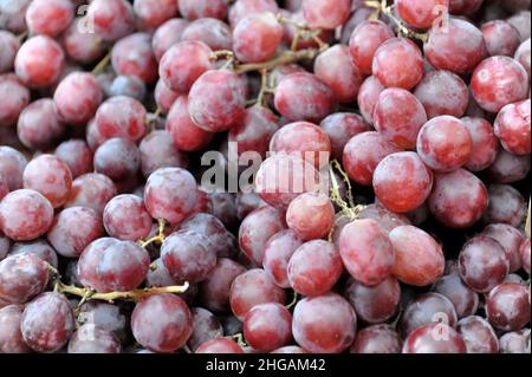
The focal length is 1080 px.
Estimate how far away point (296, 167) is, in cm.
43.0
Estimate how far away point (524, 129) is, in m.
0.422
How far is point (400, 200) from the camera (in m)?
0.421
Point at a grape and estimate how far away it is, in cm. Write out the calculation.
Position in the image: (367, 252)
Edges: (355, 221), (378, 283)
Apparent size = √((378 - 355)² + (283 - 221)²) = 66 px
Real size ≈ 2.4 cm
Depth = focal length × real size / apparent size = 1080 × 2.4 / 66 = 39.3 cm
